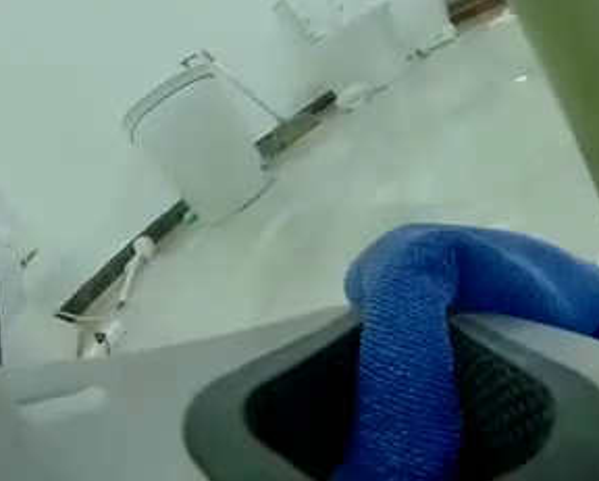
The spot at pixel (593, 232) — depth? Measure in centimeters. Approximately 20.4 cm.
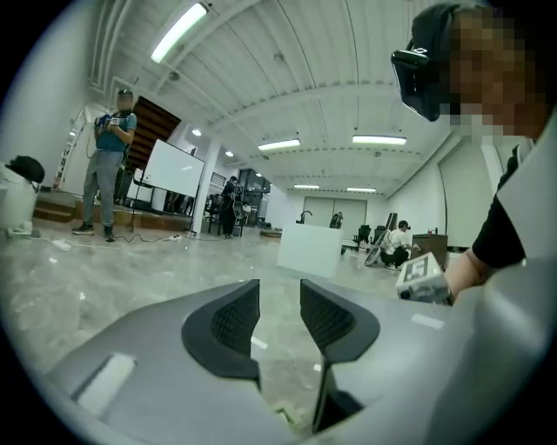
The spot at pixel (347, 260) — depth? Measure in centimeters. Approximately 254.2 cm.
